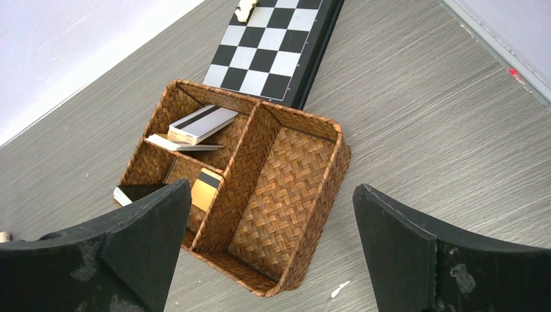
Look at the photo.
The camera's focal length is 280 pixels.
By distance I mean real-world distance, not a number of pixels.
how far point 299,262 from point 300,24
Tell me briefly.
=> Around 31.1 centimeters.
What depth would a depth sensor at the camera report for point 300,24? Tell me briefly.
=> About 39.1 centimeters from the camera.
Guess how far point 299,262 is from the lens. Tell me briefly.
=> Maybe 29.0 centimeters.
25 centimeters: is point 71,125 farther than that from the camera?
=> yes
For the log: distance between point 405,191 and point 320,166? Tell me briefly.
=> About 10.5 centimeters, straight-line.
When you look at this photo, can you tell me which of the two, point 227,146 or point 320,166, is positioned farther away from the camera that took it? Answer in a sentence.
=> It would be point 227,146.
In three-dimensional space, how far apart are point 227,146 and point 71,125? Answer in a sentence.
=> I get 38.7 centimeters.
